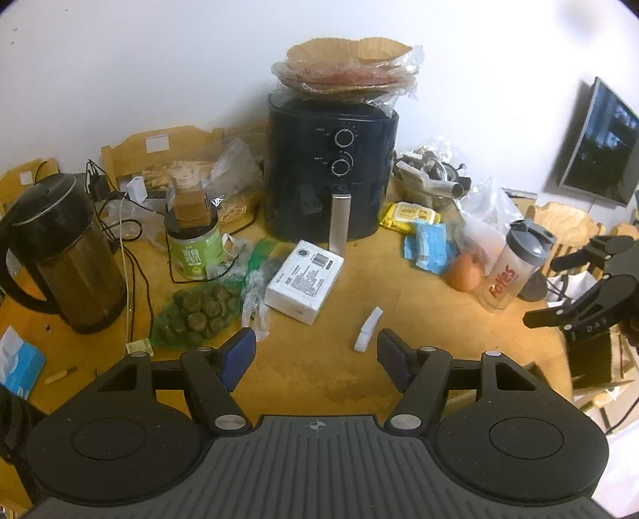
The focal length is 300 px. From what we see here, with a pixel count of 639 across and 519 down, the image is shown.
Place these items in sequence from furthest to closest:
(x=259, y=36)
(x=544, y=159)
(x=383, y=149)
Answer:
(x=544, y=159)
(x=259, y=36)
(x=383, y=149)

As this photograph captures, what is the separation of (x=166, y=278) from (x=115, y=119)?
591 mm

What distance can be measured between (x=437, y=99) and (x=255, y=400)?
0.953 m

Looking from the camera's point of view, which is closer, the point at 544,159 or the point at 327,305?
the point at 327,305

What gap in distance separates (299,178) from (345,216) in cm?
10.7

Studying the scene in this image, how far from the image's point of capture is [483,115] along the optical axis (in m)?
0.822

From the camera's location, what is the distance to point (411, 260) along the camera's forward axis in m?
0.616

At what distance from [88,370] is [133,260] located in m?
0.264

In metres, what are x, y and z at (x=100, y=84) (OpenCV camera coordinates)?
(-0.648, -0.543, 0.580)

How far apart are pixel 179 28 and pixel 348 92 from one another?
583mm

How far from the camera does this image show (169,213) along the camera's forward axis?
18.93 inches

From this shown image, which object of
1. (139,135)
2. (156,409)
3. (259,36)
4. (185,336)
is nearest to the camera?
(156,409)

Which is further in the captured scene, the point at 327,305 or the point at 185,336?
the point at 327,305

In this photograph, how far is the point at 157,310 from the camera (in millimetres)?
477

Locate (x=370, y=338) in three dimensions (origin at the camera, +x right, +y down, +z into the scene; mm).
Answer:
(90, 120, 477)

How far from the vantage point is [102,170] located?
736 millimetres

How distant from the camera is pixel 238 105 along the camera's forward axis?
2.421 ft

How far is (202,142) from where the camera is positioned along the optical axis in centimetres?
75.8

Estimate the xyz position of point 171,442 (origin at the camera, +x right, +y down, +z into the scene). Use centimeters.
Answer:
(-3.1, 3.8, 4.9)

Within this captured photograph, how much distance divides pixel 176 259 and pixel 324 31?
0.693 meters

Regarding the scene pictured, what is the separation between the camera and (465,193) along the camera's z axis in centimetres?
61.5

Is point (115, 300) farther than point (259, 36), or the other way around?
point (259, 36)

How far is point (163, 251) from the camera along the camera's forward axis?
0.580 m
